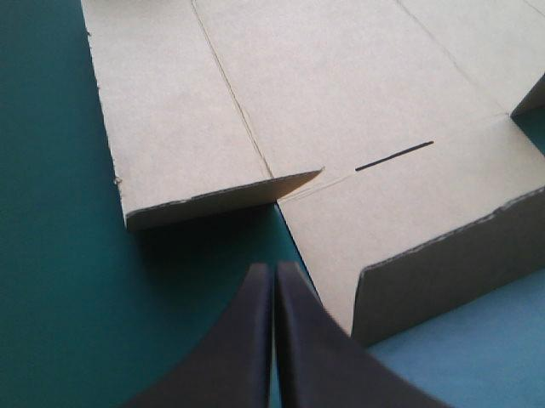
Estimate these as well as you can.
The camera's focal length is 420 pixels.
camera to the spot at (14, 61) longer than camera to the spot at (259, 342)? Answer in JSON.
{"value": true}
Which object, the spot at (312, 99) or the spot at (488, 342), has more distance to the camera? Answer in JSON.
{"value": "spot at (312, 99)"}
Distance from camera to the spot at (450, 383): does it exceed 20 inches? Answer in JSON.
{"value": false}
Tell me how far it is between the spot at (488, 342) and the spot at (495, 31). I need it in inches. Answer in JSON.
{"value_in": 12.1}
Tell me the distance between the camera and the spot at (495, 31). I need it in inches. Answer in JSON.
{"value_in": 16.3}
What's the as-the-crow-flies distance from the spot at (259, 342) to the spot at (14, 61) in inches? Answer in JSON.
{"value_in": 17.8}
